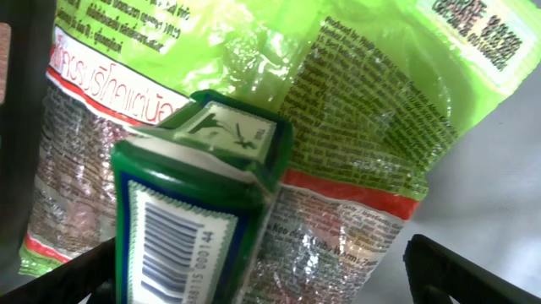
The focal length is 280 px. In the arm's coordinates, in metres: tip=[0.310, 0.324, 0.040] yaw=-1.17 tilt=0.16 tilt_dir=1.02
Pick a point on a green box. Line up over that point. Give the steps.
Green box: at (199, 212)
Where the gripper would land: (268, 249)
Gap right in the picture: about -0.009 m
Gap up in the picture: about 0.038 m
Picture right, in the arm's axes = (cos(yaw), sin(yaw)) = (cos(-1.17), sin(-1.17)) = (0.390, -0.921)
Picture up, in the arm's axes = (-sin(yaw), cos(yaw)) = (0.921, 0.390)
Move = gap right * picture right + gap up * picture up = -0.009 * (0.390, -0.921) + 0.038 * (0.921, 0.390) = (0.031, 0.023) m
Goal = tip + move = (0.310, 0.324) + (0.031, 0.023) = (0.341, 0.347) m
Distance to move = sqrt(0.031^2 + 0.023^2) = 0.039 m
Lined up to begin with (within 0.02 m)? 0.039 >= 0.02, so no
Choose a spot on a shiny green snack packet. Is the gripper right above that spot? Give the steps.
Shiny green snack packet: at (355, 111)
Where the gripper would land: (268, 249)
Gap right in the picture: about 0.023 m
Gap up in the picture: about 0.049 m
Picture right, in the arm's axes = (cos(yaw), sin(yaw)) = (cos(-1.17), sin(-1.17)) = (0.390, -0.921)
Picture up, in the arm's axes = (-sin(yaw), cos(yaw)) = (0.921, 0.390)
Move = gap right * picture right + gap up * picture up = 0.023 * (0.390, -0.921) + 0.049 * (0.921, 0.390) = (0.054, -0.002) m
Goal = tip + move = (0.310, 0.324) + (0.054, -0.002) = (0.364, 0.322) m
Distance to move = sqrt(0.054^2 + (-0.002)^2) = 0.054 m
Lined up (within 0.02 m)? 0.054 >= 0.02, so no
